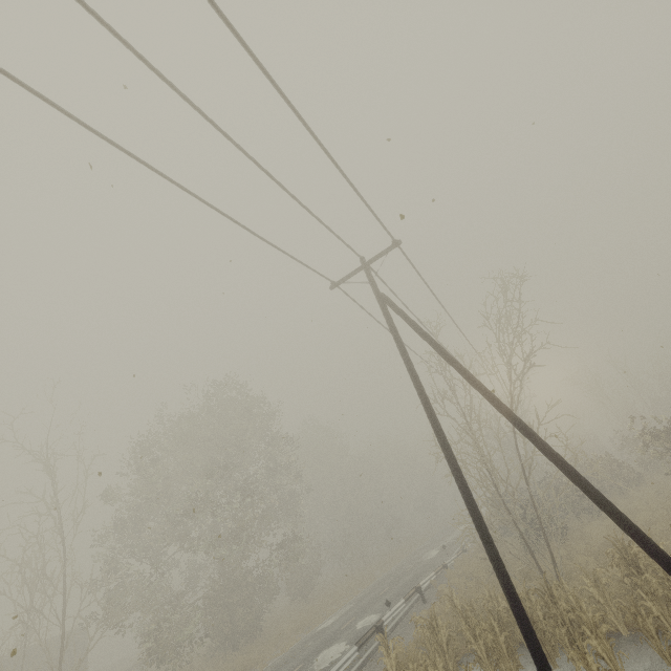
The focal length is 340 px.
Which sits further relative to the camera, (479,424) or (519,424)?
(479,424)

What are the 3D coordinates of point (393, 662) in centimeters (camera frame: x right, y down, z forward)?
(169, 950, 976)

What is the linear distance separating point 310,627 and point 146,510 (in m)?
13.6

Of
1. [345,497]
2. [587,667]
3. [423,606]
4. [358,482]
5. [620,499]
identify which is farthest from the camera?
[358,482]

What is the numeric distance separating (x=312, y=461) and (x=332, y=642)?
28.1m

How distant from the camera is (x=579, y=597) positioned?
10.6m

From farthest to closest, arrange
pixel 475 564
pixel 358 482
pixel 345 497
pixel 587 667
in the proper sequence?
pixel 358 482 → pixel 345 497 → pixel 475 564 → pixel 587 667

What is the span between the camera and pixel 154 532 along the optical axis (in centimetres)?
2275

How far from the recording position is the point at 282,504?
27766mm

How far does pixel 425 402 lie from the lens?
30.9ft

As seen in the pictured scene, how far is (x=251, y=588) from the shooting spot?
26109 mm

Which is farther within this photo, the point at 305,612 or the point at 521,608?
the point at 305,612

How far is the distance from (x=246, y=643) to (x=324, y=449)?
24363mm

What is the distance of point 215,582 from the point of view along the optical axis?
2481 centimetres

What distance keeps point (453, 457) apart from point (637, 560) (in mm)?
5863

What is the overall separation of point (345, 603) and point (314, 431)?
22274 millimetres

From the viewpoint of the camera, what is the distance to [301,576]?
3184 centimetres

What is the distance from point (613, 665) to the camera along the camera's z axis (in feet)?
23.7

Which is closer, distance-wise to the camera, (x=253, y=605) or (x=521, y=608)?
(x=521, y=608)

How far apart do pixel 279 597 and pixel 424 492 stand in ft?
88.9

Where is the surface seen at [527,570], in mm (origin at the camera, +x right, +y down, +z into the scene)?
(8745, 10699, 15250)

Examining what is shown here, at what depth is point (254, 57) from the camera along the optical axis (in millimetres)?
5184
